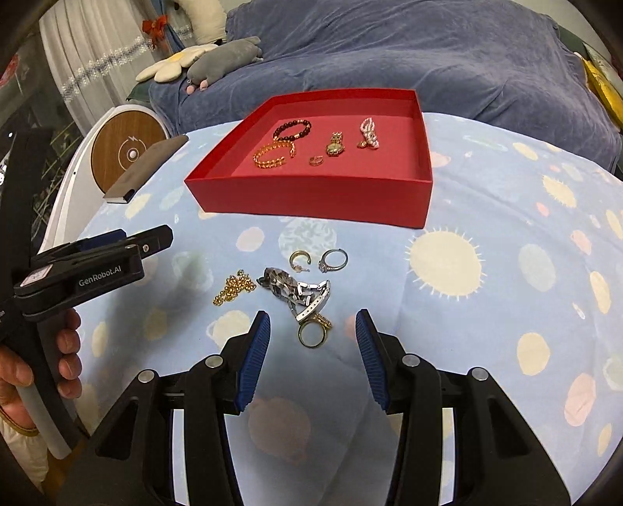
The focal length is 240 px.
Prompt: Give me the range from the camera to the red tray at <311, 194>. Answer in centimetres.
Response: The depth is 19.3 centimetres.

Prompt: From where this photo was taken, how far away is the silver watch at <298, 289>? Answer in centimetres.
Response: About 16.7 centimetres from the camera.

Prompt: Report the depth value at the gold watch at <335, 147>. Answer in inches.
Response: The camera is 10.8 inches from the gold watch at <335, 147>.

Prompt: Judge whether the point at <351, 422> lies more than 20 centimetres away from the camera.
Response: no

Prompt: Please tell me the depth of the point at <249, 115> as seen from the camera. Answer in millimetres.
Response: It's about 304 millimetres away.

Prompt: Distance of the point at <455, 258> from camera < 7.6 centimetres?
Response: no

